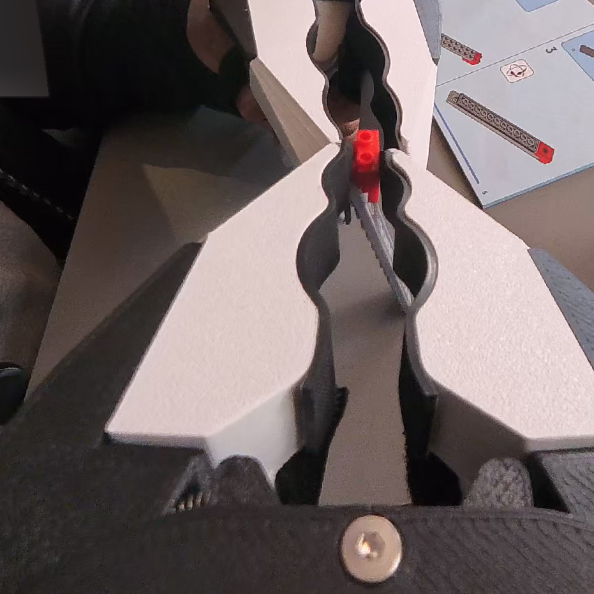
Along the camera's viewing axis, point (29, 337) is 34.1 cm out.
The vector from point (253, 178) to point (29, 337) has a length of 16.1 cm.
Along the camera's viewing axis, point (576, 27) is 27.6 cm out.
The camera is separated from point (253, 178) by 32.2 cm.
Comparing point (568, 466) with point (428, 304), the object at greater depth is point (428, 304).
